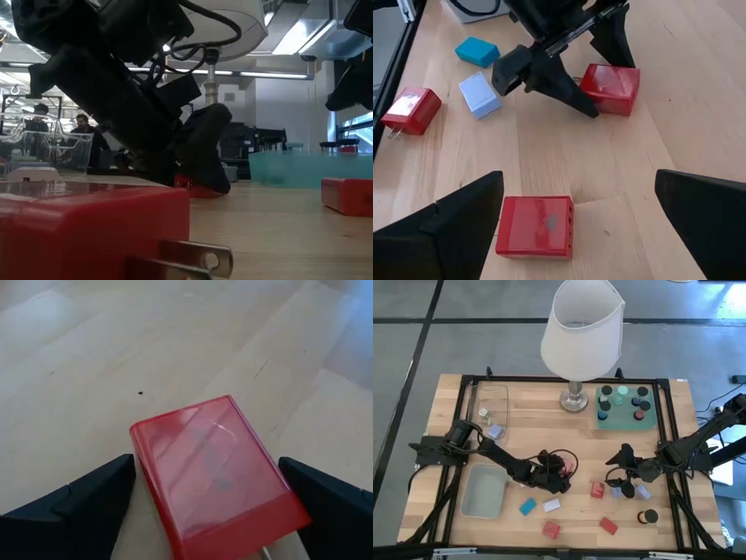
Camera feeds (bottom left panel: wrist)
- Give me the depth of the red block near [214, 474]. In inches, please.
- I'd say 3.3 in.
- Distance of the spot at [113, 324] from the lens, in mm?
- Estimated at 163 mm.
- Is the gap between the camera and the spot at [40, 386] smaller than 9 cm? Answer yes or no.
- No.
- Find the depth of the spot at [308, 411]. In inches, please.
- Somewhere near 5.4 in.
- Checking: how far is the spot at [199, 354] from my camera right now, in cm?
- Estimated at 15.4 cm.
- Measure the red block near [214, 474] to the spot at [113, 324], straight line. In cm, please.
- That's roughly 12.6 cm.
